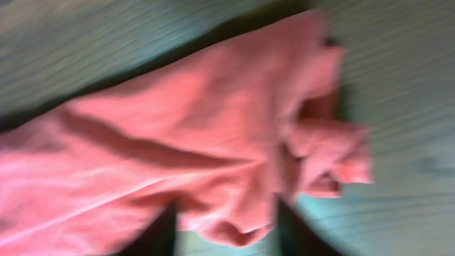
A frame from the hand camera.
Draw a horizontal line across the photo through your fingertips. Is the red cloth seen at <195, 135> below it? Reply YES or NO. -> NO
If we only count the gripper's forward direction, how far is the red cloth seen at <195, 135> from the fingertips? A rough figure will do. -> 7 cm
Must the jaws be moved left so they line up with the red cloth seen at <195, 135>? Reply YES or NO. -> YES
